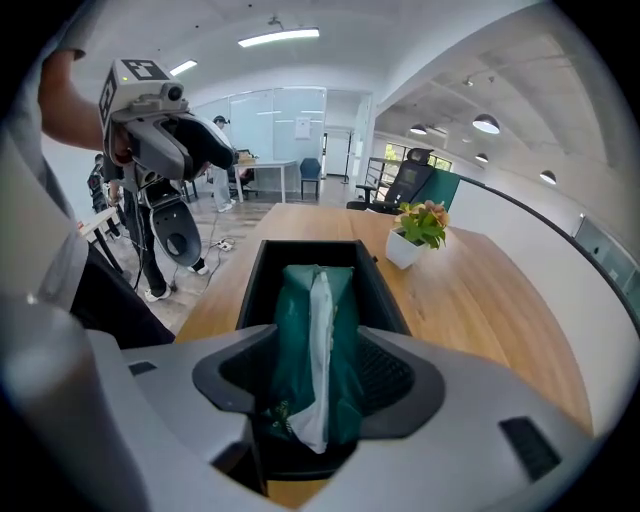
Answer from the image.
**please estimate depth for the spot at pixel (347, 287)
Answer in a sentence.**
The camera is separated from the spot at pixel (347, 287) by 5.6 inches.

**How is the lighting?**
Bright and even indoors

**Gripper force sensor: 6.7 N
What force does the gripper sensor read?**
The gripper force sensor reads 6.7 N.

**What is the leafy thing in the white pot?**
Plant

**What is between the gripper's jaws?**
A green soft pack with a pale strip along its top is between the jaws.

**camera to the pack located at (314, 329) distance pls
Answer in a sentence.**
Looking through the camera, the pack located at (314, 329) is about 4.0 inches away.

